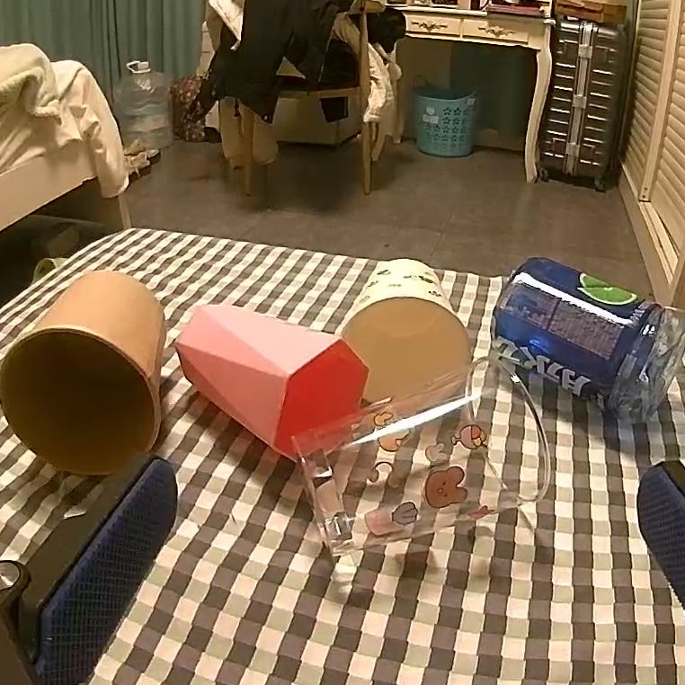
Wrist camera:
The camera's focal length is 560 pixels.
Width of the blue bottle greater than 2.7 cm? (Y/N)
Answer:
Y
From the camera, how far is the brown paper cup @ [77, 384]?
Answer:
27.8 cm
